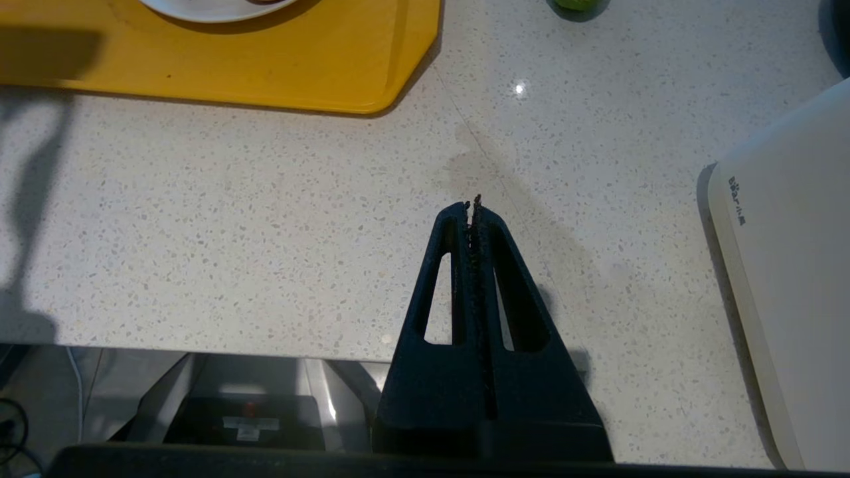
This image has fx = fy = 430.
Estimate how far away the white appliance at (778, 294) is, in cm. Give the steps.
True size ≈ 20.6 cm
Edges: (778, 121), (778, 450)
Size in the image = 450 - 121 = 329 px
Depth = focal length · true size / size in the image = 430 · 20.6 / 329 = 26.9 cm
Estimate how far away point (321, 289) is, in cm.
30.2
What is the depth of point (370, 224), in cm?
31.7
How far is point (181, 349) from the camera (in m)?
0.289
